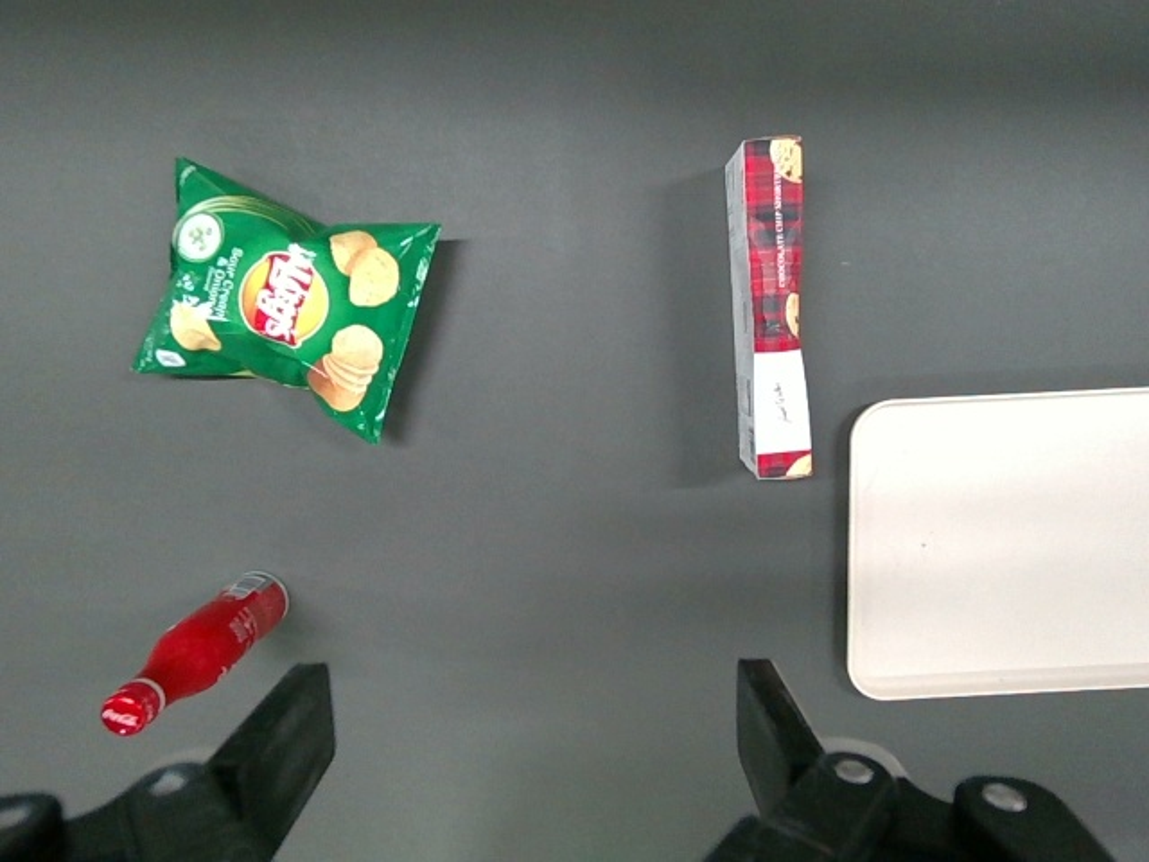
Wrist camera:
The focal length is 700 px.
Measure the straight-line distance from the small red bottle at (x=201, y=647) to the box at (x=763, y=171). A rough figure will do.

approx. 0.50 m

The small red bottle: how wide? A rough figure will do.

approx. 0.05 m

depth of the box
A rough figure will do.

approx. 0.47 m

